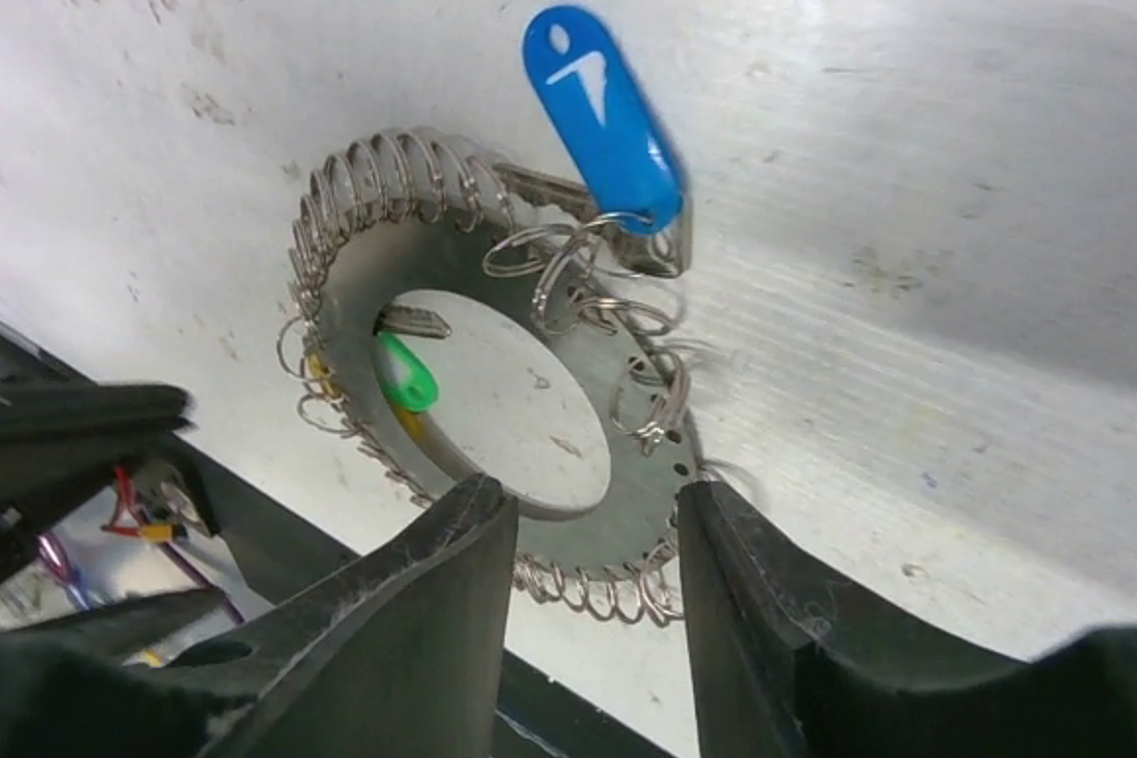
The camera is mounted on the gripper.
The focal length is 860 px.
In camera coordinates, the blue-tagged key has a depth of 169 millimetres.
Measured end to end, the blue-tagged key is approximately 48 millimetres.
